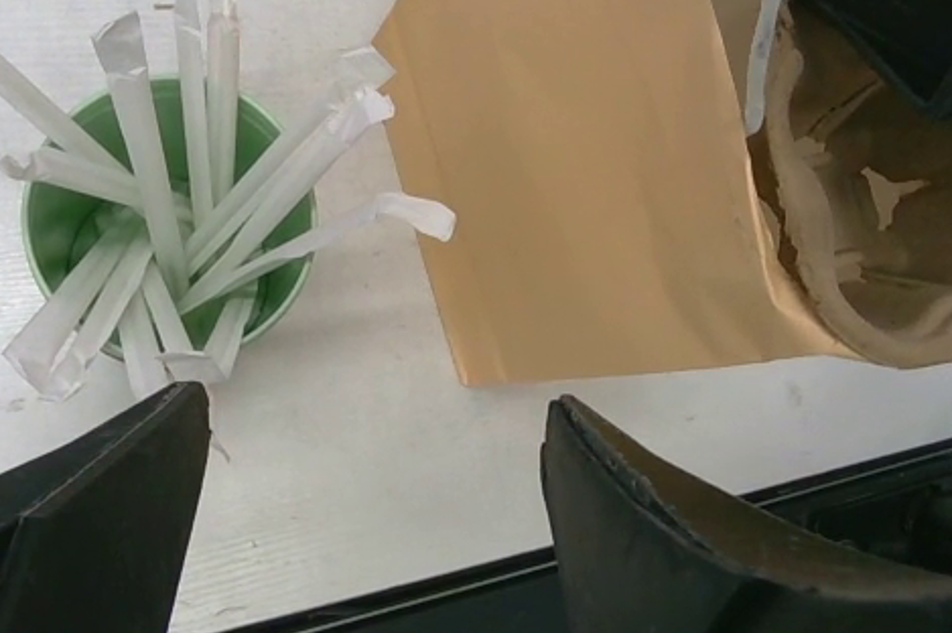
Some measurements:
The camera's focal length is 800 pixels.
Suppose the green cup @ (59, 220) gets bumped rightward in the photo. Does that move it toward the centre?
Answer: yes
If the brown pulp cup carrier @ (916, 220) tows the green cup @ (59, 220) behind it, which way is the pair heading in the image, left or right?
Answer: right
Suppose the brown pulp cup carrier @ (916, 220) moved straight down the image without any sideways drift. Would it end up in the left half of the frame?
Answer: no
